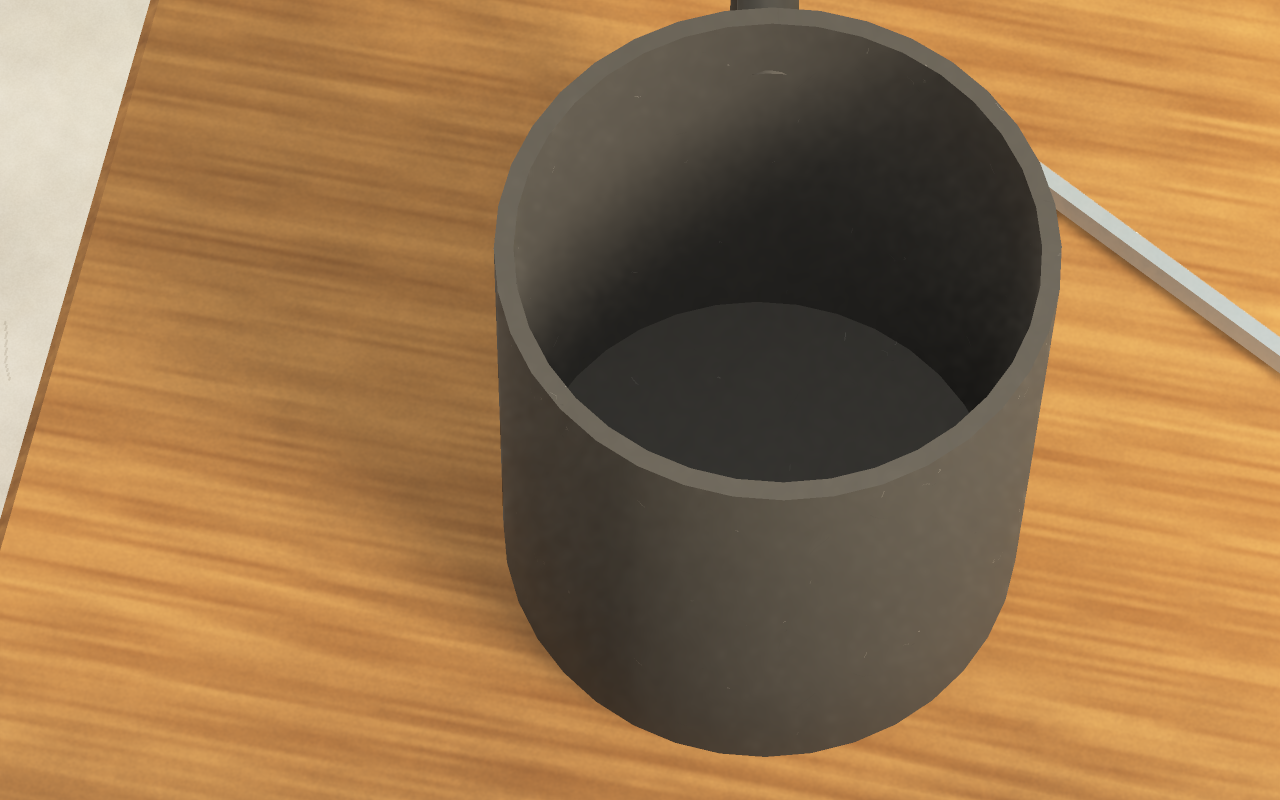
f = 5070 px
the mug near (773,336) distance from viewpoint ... 86.8 cm
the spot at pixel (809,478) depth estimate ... 85.5 cm
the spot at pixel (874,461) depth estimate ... 85.6 cm
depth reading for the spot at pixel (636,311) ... 86.2 cm
